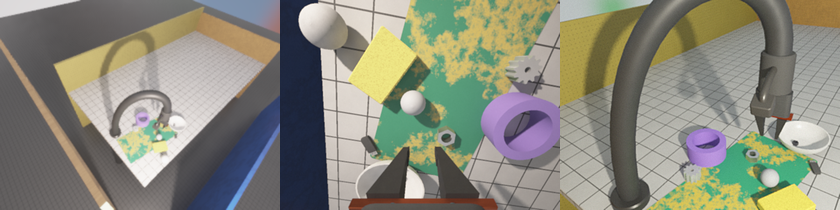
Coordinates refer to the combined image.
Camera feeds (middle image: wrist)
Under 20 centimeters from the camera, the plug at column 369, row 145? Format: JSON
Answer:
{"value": false}
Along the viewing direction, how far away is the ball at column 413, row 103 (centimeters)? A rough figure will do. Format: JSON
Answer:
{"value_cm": 21}
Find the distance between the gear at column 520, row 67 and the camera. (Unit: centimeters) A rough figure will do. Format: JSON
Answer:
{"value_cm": 21}
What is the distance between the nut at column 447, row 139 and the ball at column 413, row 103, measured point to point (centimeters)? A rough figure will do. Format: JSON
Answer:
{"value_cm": 11}
